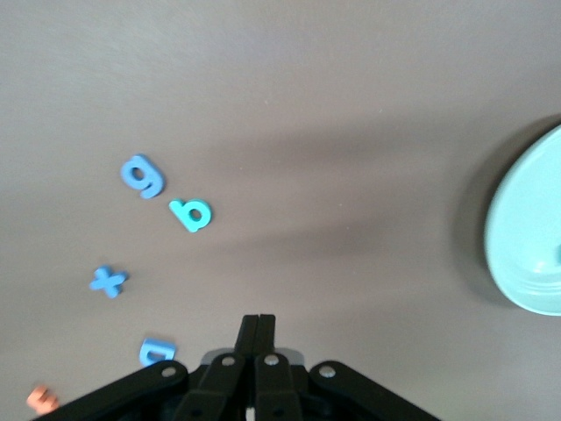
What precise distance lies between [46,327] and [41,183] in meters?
0.142

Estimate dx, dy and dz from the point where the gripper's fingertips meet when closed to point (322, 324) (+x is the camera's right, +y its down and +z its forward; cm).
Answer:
(5.0, 5.3, 17.6)

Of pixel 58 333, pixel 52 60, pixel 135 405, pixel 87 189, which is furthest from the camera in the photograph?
pixel 58 333

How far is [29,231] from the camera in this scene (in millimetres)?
283

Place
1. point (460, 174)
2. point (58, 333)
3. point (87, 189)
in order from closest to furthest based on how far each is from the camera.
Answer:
point (87, 189), point (460, 174), point (58, 333)

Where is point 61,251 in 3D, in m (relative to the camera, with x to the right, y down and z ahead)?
(-0.191, 0.034, 0.291)

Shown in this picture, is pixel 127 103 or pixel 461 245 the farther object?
pixel 461 245

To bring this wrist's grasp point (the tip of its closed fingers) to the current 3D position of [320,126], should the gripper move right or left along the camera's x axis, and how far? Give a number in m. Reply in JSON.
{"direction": "right", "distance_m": 0.041}

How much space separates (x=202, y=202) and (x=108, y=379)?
219 mm

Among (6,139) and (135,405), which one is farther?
(6,139)

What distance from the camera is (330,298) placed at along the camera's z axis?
0.330 metres

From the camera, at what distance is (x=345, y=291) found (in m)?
0.328

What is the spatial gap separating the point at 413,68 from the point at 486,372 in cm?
34.2

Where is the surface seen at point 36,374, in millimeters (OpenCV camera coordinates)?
(-244, 161, 334)

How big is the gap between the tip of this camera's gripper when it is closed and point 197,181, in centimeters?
15.5

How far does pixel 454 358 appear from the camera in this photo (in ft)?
1.214

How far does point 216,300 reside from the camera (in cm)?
32.0

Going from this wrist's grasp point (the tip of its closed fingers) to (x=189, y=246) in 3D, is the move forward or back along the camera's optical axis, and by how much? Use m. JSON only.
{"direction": "forward", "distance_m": 0.135}

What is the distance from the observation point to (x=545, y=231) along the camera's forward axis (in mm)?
317

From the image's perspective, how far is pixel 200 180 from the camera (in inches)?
11.00

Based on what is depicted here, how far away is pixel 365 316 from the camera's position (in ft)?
1.117

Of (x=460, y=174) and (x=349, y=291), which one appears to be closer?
(x=460, y=174)

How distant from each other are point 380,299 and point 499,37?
9.61 inches

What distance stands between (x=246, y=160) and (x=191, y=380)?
191mm

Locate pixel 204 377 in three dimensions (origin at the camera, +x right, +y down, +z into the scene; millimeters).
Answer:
(-25, 53, 108)

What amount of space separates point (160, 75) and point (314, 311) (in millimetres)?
248

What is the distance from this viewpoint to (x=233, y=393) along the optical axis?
0.100 meters
